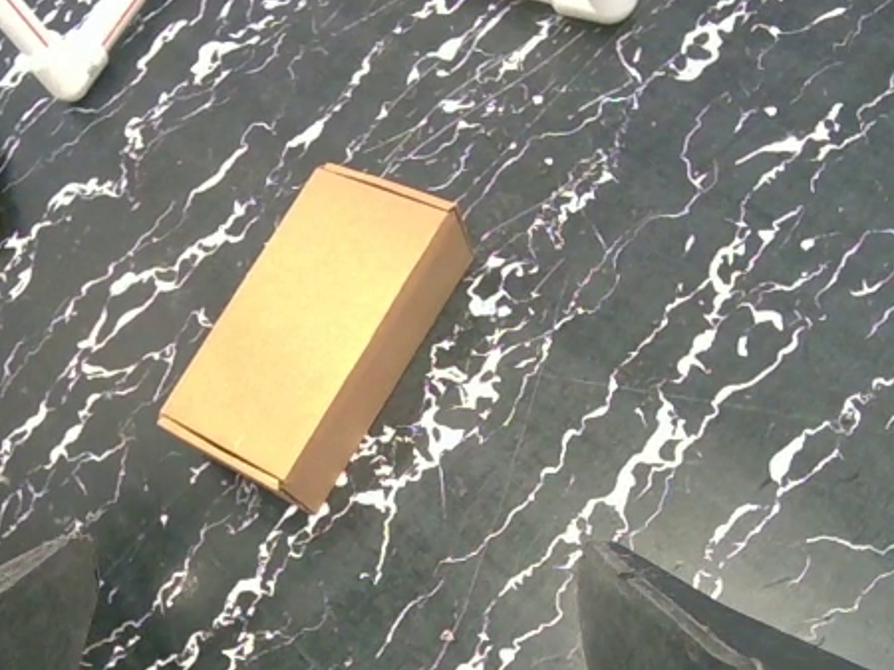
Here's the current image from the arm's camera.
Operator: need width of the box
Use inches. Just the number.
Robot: 4.1
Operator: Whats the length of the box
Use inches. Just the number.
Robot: 7.2
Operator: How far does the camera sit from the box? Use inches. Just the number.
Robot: 18.1
